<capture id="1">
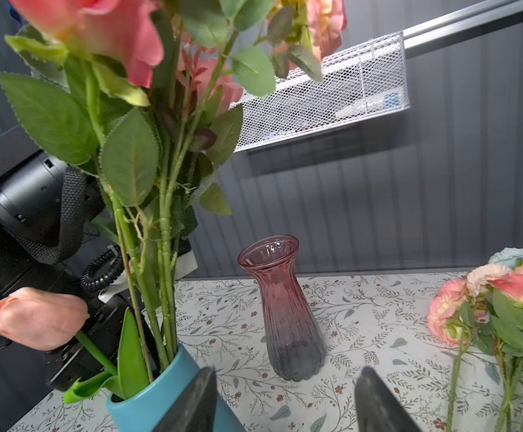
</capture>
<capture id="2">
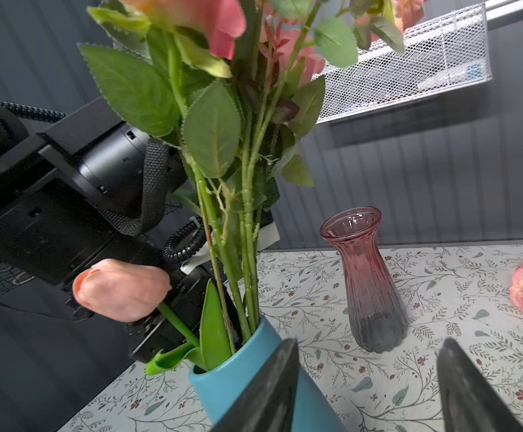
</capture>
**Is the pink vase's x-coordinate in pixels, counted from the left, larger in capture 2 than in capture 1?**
Yes

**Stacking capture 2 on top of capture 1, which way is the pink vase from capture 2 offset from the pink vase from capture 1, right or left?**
Right

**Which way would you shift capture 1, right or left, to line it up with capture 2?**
Right

